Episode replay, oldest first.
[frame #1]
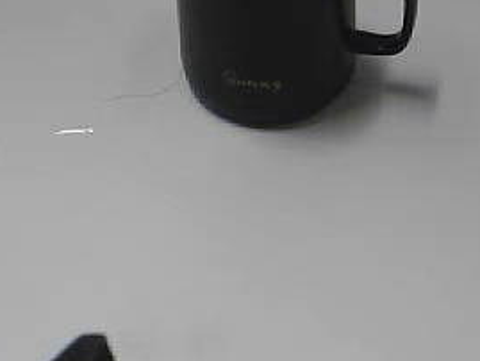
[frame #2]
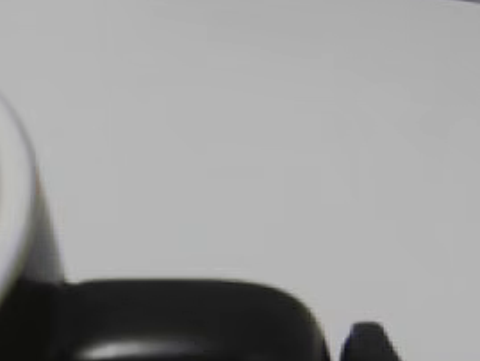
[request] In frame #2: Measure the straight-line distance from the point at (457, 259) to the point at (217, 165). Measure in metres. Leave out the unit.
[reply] 0.065
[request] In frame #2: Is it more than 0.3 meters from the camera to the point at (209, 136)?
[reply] No.
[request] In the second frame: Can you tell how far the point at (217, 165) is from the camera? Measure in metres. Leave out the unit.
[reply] 0.223
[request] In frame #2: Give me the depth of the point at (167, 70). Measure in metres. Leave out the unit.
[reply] 0.256
